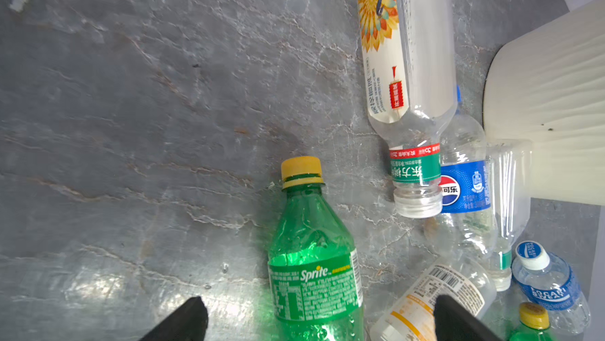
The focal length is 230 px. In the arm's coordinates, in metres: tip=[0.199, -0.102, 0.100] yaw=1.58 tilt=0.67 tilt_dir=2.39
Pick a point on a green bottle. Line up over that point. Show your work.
Green bottle: pixel (314, 262)
Going straight down, the gripper lands at: (266, 266)
Offset right in the picture: about 0.022 m
Offset up in the picture: about 0.006 m
Picture right, in the arm's axes = (cos(yaw), sin(yaw)) = (cos(1.58), sin(1.58)) = (-0.009, 1.000)
Picture up, in the arm's axes = (-sin(yaw), cos(yaw)) = (-1.000, -0.009)
Move = offset right * picture right + offset up * picture up = 0.022 * (-0.009, 1.000) + 0.006 * (-1.000, -0.009) = (-0.006, 0.022) m
Goal = tip + move = (0.199, -0.102) + (-0.006, 0.022) = (0.193, -0.080) m
Distance to move = sqrt((-0.006)^2 + 0.022^2) = 0.023 m
Lined up to begin with (within 0.02 m)? 0.023 >= 0.02, so no
